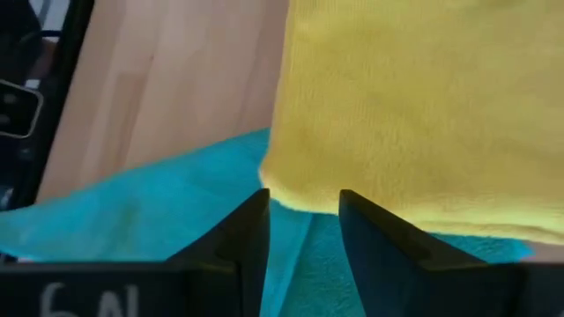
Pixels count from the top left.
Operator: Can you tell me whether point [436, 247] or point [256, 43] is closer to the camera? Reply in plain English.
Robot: That's point [436, 247].
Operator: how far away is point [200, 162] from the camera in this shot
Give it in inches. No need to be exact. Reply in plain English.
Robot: That's 8 inches.
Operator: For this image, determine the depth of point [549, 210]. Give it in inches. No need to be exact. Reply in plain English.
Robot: I'd estimate 5 inches.
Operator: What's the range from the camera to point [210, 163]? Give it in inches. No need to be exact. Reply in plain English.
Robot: 8 inches.
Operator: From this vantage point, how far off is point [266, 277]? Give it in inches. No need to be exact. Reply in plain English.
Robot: Point [266, 277] sits about 7 inches away.
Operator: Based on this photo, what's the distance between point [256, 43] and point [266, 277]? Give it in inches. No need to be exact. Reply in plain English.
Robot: Straight line: 6 inches.
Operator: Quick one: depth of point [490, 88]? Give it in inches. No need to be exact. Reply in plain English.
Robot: Approximately 6 inches.
